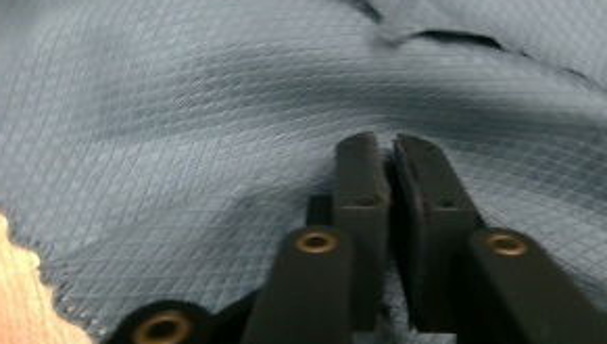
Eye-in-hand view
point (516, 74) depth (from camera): 9 cm
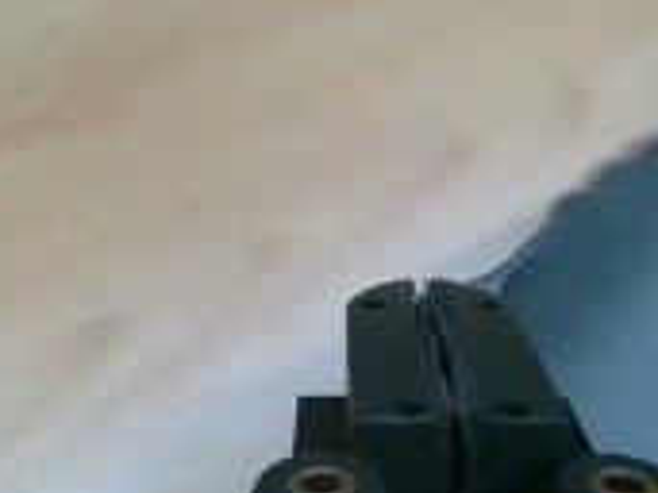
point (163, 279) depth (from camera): 17 cm
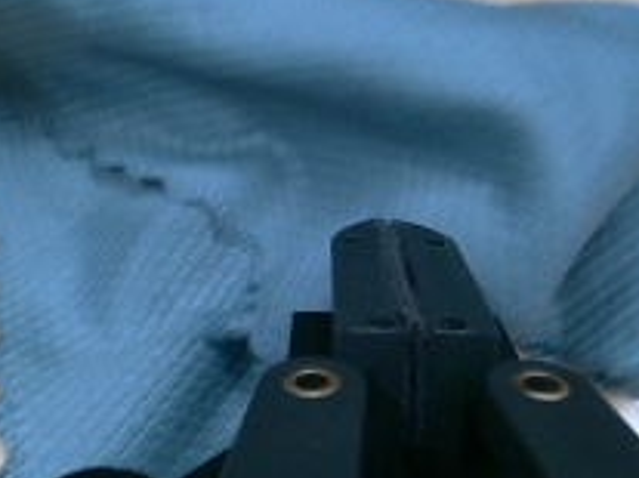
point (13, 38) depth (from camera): 15 cm
